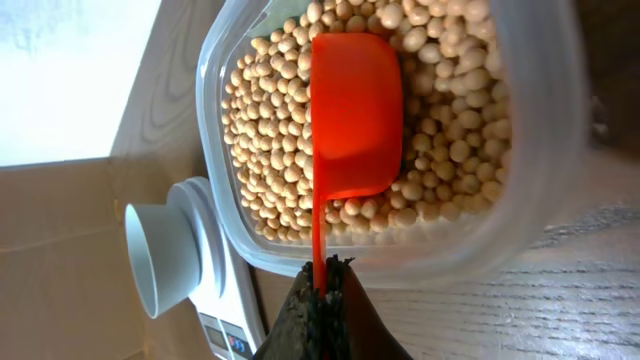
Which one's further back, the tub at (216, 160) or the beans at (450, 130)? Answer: The tub.
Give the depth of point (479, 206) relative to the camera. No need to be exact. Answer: 4 in.
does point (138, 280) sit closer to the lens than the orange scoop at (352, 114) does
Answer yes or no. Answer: No.
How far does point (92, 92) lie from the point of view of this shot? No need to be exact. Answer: 24 in.
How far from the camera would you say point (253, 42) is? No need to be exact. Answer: 6 in.
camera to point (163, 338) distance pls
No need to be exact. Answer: 30 in.
